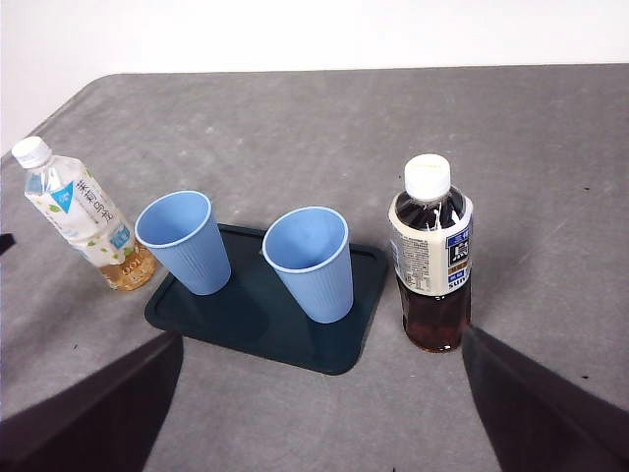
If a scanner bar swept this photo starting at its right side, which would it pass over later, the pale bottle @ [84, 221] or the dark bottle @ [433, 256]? the pale bottle
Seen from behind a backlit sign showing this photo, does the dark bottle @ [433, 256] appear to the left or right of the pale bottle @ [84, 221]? left
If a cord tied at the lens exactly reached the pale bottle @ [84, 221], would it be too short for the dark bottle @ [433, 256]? no
